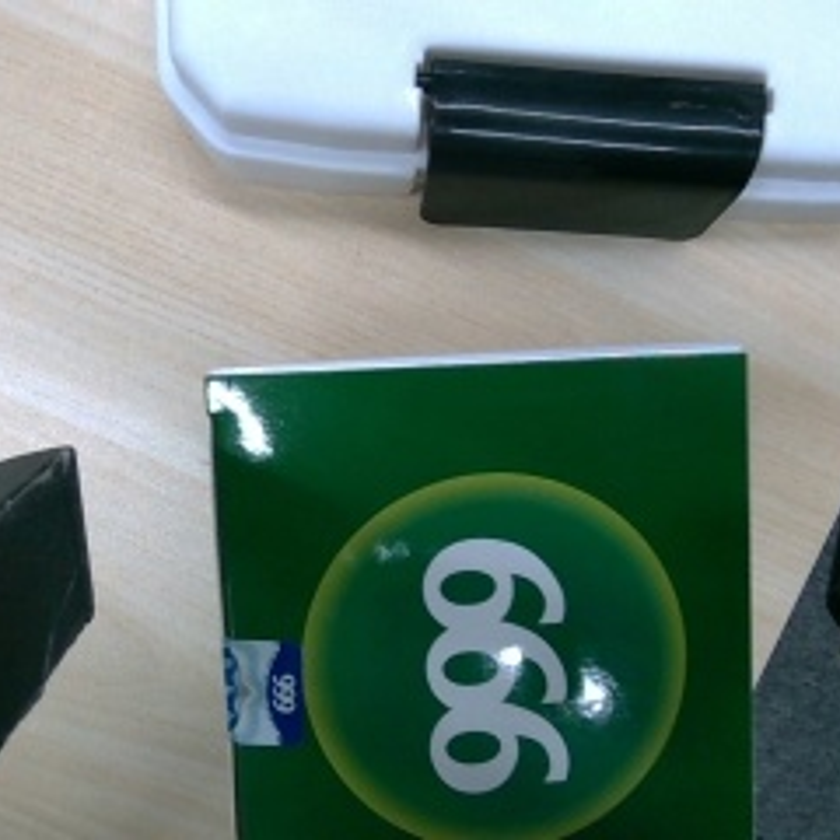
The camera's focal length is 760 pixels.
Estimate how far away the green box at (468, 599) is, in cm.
10.6
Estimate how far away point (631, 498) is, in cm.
10.5
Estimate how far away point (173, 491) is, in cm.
17.9
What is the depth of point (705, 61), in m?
0.152
